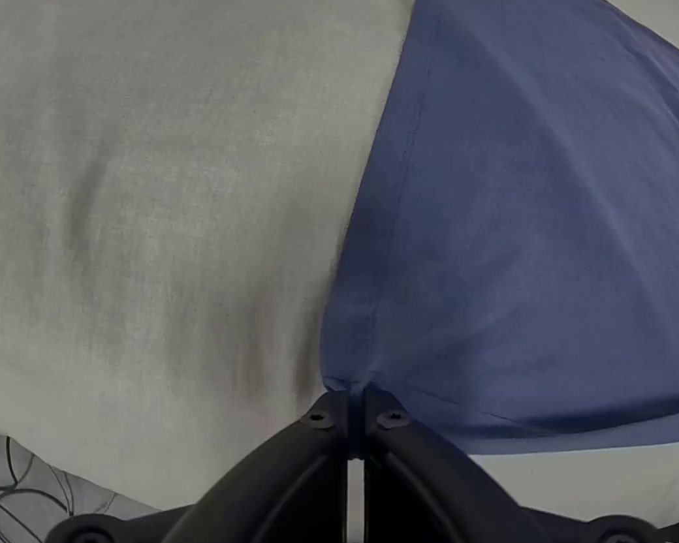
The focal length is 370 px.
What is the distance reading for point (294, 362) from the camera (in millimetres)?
154

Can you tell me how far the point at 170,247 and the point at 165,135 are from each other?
63 mm

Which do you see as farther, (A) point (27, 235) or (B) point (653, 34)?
(B) point (653, 34)

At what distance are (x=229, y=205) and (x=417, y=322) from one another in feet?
0.327

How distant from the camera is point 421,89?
0.200 m

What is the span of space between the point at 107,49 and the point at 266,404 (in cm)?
23.4

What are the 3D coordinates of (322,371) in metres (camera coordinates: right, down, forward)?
(-0.007, 0.042, 0.152)

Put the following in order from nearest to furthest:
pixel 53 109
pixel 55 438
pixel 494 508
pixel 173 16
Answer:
pixel 494 508, pixel 55 438, pixel 53 109, pixel 173 16

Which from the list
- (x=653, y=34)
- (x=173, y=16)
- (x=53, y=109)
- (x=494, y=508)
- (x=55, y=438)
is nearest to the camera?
(x=494, y=508)

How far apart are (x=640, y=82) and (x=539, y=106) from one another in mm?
171

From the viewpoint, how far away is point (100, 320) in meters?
0.143

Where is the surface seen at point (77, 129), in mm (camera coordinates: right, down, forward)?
(-148, -75, 164)

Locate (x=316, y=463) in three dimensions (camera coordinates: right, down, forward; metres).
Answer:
(-0.005, 0.044, 0.078)

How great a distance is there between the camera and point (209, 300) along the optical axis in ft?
0.500

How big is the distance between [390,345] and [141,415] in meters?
0.111

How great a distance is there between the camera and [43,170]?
0.155 metres

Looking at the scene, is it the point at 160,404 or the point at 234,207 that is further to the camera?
the point at 234,207

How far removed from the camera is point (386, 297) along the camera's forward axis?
162 mm

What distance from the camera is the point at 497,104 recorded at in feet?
0.672

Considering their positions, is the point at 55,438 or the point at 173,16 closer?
the point at 55,438

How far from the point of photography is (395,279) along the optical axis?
165mm

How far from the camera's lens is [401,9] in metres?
0.224

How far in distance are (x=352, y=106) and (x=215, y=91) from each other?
3.04 inches
